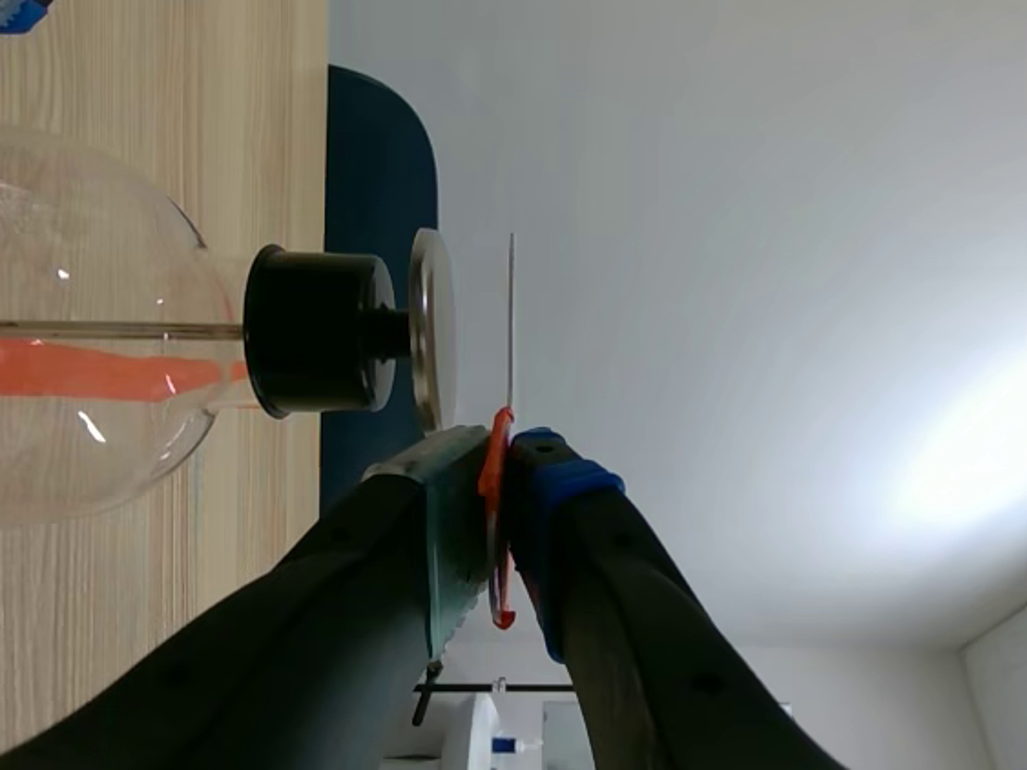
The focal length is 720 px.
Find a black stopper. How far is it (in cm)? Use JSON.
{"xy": [325, 332], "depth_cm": 15.6}
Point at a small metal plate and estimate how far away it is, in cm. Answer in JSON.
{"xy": [431, 272], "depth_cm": 15.3}
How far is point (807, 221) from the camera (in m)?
1.217
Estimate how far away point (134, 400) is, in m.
0.151
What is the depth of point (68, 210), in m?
0.147
